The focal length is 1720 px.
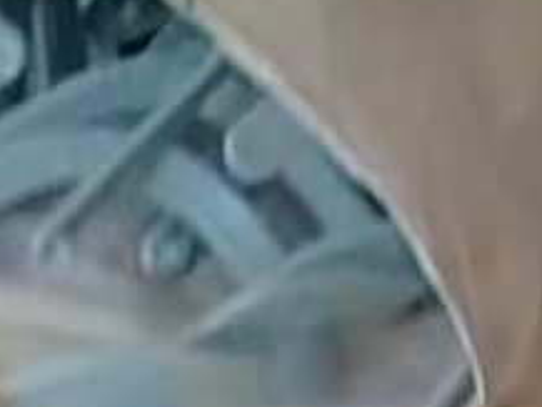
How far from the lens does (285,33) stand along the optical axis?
0.53 m

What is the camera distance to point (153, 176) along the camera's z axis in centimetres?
68.1

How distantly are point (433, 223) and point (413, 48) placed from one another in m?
0.06

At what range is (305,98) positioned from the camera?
532 mm

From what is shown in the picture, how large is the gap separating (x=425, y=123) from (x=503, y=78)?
0.160 ft

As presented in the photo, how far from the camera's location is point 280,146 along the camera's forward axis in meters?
0.60

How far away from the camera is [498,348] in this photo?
55.7cm

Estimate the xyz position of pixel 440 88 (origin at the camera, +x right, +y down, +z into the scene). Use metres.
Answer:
(0.056, -0.038, 0.567)

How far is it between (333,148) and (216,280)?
162 millimetres

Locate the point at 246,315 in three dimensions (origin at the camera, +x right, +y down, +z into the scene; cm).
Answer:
(-0.8, 3.8, 58.4)

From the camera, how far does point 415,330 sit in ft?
2.10

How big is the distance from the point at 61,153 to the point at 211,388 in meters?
0.14

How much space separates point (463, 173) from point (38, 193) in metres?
0.19

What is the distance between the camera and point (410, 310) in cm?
63.3

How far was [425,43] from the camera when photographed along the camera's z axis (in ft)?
1.86

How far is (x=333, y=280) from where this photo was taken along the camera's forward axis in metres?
0.60

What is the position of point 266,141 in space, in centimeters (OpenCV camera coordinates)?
(-0.2, -2.2, 59.4)
